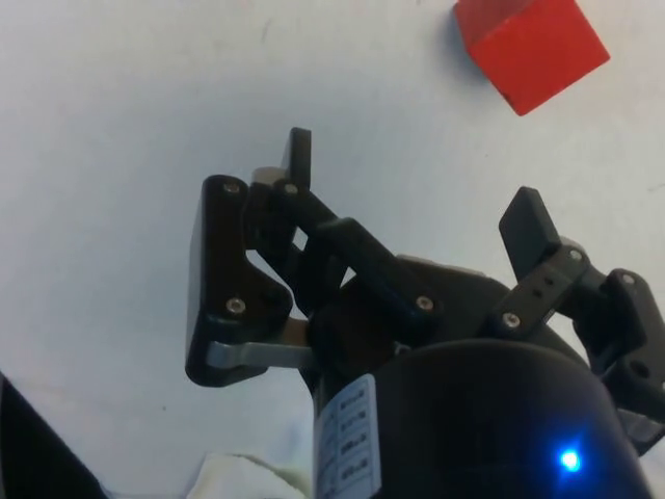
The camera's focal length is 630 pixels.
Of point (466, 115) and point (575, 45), point (575, 45) is higher.
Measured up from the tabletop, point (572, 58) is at 2.0in.
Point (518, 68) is 2.0in above the tabletop.
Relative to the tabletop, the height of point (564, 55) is 2.0in.
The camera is 13.0in above the tabletop.
